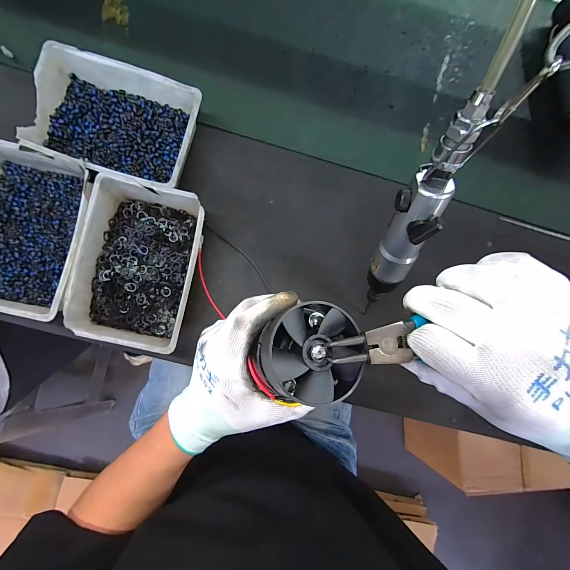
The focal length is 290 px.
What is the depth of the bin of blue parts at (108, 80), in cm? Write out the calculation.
Edge pixels: (33, 81), (195, 130)
True size parallel to the image plane ≈ 22.7 cm
Apparent size = √((195 − 33)² + (130 − 81)²) = 169 px
Distance from the camera = focal length × true size / apparent size = 290 × 22.7 / 169 = 39.0 cm
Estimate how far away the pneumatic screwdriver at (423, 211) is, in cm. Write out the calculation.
Edge pixels: (476, 90), (392, 290)
True size parallel to the image plane ≈ 21.1 cm
Apparent size = √((476 − 392)² + (290 − 90)²) = 217 px
Distance from the camera = focal length × true size / apparent size = 290 × 21.1 / 217 = 28.2 cm
